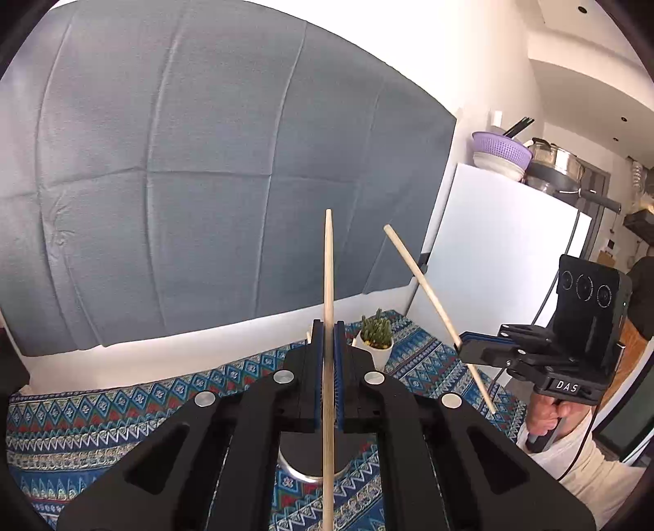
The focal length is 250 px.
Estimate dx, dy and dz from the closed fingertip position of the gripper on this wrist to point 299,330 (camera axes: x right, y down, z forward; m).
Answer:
(-0.068, 0.131, 0.505)

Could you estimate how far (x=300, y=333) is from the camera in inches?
25.33

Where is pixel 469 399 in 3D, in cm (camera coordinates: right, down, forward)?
(31.0, 29.0, 42.8)

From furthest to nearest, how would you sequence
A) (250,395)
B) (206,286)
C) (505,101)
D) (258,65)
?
1. (505,101)
2. (206,286)
3. (258,65)
4. (250,395)

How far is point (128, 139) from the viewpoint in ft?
0.77

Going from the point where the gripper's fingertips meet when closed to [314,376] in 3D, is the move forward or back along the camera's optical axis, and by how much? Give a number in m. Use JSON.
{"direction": "back", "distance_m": 0.049}

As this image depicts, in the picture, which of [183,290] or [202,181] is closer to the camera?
[202,181]

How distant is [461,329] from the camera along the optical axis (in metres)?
0.81

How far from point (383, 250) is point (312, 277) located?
0.778 ft

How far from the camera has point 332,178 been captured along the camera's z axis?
48.4 cm

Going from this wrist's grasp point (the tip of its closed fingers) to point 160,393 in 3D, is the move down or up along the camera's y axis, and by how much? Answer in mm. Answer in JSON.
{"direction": "down", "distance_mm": 168}

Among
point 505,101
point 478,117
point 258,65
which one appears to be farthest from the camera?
point 505,101

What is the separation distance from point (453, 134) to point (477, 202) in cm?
24.1

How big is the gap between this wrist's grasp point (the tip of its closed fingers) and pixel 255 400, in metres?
0.07

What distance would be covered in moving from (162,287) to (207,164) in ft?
0.72

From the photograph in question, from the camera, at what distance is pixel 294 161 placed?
1.364 ft

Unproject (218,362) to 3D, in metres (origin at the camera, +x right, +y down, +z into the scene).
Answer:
(-0.250, 0.222, 0.516)

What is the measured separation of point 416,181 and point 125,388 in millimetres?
821

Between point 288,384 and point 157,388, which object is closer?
point 288,384

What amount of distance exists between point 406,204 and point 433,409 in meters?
0.67

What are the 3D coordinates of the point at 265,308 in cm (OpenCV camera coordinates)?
(-13.3, 9.3, 53.4)

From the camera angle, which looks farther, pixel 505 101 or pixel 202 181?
pixel 505 101

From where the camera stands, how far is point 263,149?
37.3 centimetres

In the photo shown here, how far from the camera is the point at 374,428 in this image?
6.6 cm

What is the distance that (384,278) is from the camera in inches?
30.26

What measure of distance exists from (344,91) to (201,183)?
314mm

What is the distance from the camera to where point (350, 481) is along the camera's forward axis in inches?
10.03
